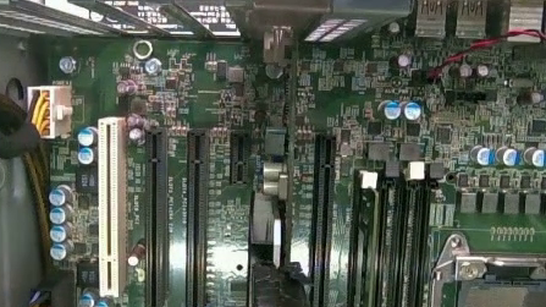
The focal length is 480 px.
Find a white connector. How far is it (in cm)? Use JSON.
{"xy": [61, 111], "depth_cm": 21.8}
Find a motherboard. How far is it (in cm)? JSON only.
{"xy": [424, 195], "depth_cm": 23.3}
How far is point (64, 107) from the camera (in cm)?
22.2
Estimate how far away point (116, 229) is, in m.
0.228
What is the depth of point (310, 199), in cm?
23.5
